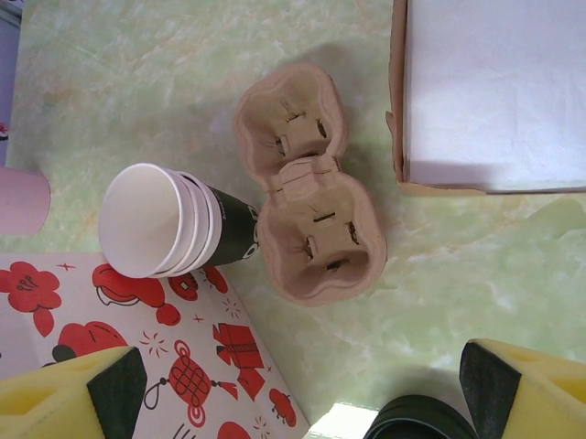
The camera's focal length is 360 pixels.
Query: If this photo were printed as a transparency, would the white napkin at 495,89 appear on the left or right when viewed face-up? Answer in JSON.
Result: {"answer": "right"}
Query: To move the white napkin at 495,89 farther from the middle of the picture, which way would it have to go, right or left? Answer in JSON.
Result: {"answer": "right"}
